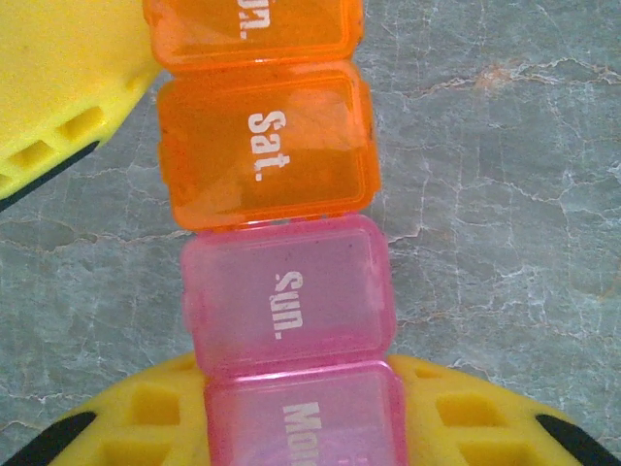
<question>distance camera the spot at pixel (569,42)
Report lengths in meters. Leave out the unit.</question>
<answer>0.160</answer>
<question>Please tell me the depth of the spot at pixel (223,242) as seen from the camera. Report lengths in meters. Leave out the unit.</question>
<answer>0.071</answer>
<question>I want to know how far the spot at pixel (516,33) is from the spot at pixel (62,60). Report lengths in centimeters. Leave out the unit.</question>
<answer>17.2</answer>
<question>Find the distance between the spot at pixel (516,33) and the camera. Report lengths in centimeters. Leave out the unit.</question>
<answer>16.4</answer>
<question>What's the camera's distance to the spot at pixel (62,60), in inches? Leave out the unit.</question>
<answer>3.0</answer>
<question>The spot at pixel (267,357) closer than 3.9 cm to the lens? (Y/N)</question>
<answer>N.</answer>
